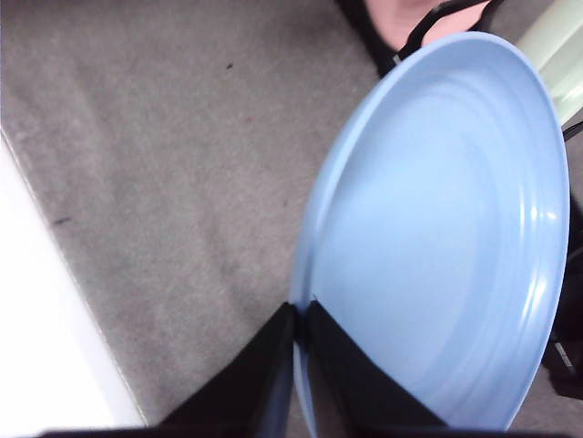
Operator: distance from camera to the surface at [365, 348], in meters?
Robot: 0.160 meters
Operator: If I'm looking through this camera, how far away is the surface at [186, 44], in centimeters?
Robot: 30.2 centimeters
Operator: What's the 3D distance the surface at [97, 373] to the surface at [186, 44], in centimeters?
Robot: 22.9 centimeters
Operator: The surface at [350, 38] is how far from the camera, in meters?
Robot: 0.355 meters
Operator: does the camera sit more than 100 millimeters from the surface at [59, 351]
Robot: yep
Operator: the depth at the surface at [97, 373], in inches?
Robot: 9.4 inches
